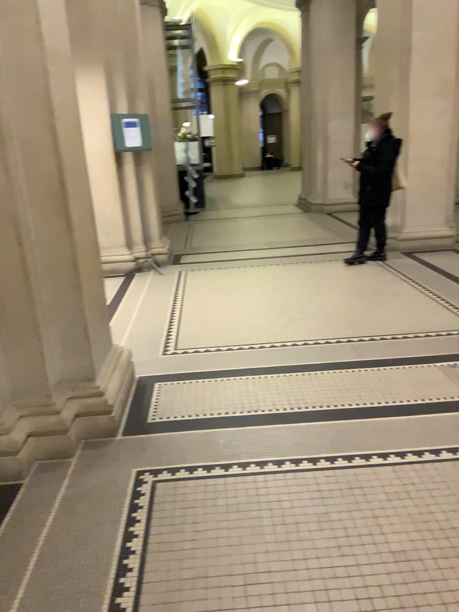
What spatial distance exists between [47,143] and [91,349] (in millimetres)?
1036

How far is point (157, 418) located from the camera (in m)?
2.75

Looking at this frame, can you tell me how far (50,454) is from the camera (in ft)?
8.06

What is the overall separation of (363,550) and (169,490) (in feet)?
2.70

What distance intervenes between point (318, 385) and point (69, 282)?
1553 mm

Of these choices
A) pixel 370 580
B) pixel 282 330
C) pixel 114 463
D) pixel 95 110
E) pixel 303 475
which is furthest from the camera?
pixel 282 330

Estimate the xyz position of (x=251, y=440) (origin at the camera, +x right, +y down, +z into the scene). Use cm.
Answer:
(11, 70, 250)

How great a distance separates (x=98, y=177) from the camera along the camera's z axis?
9.88 ft

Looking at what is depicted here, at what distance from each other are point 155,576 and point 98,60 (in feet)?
8.63

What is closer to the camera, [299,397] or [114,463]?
[114,463]

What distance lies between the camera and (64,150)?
236cm

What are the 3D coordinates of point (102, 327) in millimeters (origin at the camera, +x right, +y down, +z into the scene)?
(-664, 149, 2666)

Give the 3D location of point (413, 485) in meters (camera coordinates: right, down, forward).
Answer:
(0.77, 0.77, 2.09)

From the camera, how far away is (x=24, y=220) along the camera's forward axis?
2.29 metres

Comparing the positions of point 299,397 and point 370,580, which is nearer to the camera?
point 370,580

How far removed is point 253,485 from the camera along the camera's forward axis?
2.16m

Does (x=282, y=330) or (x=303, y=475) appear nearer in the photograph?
(x=303, y=475)

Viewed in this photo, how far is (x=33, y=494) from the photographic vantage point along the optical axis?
219 centimetres

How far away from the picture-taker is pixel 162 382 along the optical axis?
10.5 feet

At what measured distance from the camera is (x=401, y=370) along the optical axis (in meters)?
3.17

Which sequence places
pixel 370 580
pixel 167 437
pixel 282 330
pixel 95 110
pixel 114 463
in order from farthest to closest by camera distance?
pixel 282 330
pixel 95 110
pixel 167 437
pixel 114 463
pixel 370 580

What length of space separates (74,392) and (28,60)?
1.56 meters

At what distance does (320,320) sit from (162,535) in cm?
249
